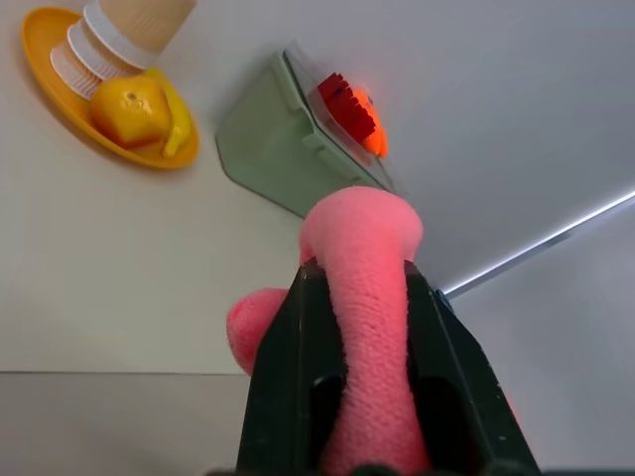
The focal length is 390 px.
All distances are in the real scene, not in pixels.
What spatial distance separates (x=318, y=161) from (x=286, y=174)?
51mm

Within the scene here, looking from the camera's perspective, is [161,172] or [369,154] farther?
[369,154]

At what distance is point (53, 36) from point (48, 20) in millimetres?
16

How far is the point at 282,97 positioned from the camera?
50.0 centimetres

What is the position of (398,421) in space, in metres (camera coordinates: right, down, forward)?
(0.012, 0.027, 0.057)

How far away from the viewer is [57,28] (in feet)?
1.257

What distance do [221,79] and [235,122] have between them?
6.3 cm

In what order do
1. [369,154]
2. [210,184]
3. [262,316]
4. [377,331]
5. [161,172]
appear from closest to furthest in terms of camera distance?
[377,331] → [262,316] → [161,172] → [210,184] → [369,154]

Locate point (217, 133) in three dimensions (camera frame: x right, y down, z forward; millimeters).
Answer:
(-144, -157, 573)

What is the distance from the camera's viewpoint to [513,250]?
1043 mm

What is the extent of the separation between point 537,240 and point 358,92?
2.254 ft

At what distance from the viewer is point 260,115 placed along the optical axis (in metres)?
0.520

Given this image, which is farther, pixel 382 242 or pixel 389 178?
pixel 389 178

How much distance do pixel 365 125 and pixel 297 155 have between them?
4.75 inches

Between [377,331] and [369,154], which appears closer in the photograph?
[377,331]

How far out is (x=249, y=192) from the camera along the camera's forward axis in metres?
0.576

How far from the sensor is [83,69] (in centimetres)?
36.2

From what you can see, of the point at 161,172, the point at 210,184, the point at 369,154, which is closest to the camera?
the point at 161,172

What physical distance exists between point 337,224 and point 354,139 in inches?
20.45

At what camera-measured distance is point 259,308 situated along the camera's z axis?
0.287 feet

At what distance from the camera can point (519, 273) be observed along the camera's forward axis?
101.3 centimetres

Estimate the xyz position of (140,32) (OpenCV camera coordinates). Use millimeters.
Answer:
(-163, -194, 358)

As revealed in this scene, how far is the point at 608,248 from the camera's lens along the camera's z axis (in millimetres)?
912
